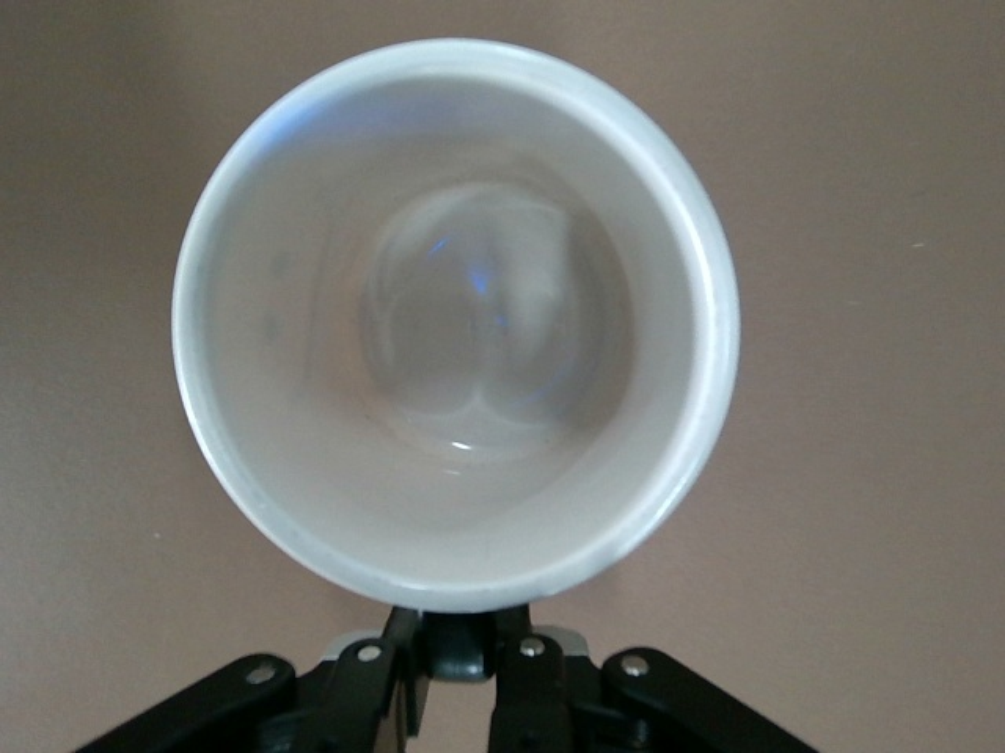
Prompt: narrower than 9 inches, the cup?
Response: Yes

Prompt: what is distance of the cup to the camera
In inches, please. A rough figure will do. Write numbers in words.
Response: Seven inches

